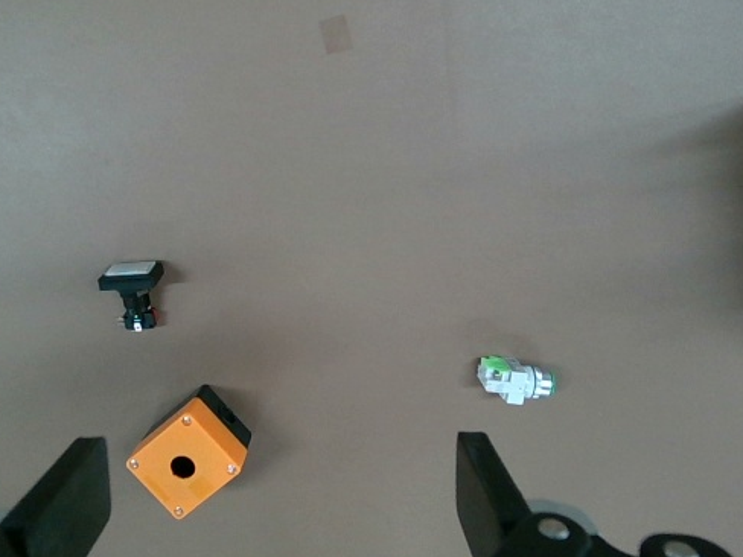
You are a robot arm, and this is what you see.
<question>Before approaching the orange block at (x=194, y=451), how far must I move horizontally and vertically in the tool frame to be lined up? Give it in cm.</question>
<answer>9.9 left; 15.7 down</answer>
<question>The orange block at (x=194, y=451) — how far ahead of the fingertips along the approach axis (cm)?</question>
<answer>32.1</answer>
